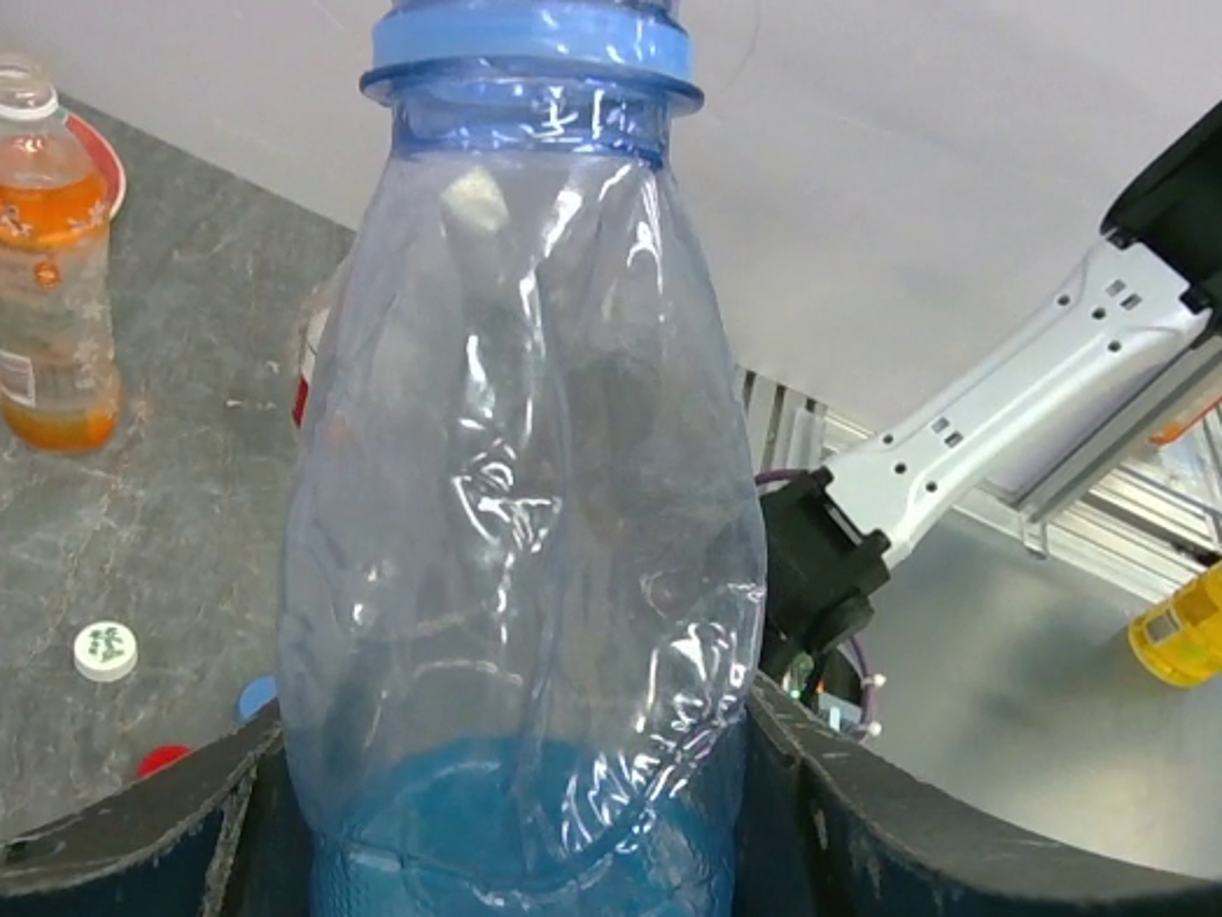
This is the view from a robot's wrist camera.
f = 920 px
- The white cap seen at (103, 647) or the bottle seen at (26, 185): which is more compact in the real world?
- the white cap
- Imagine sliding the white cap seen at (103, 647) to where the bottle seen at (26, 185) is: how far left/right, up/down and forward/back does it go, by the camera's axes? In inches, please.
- 0 inches to the left, then 8 inches up, then 2 inches back
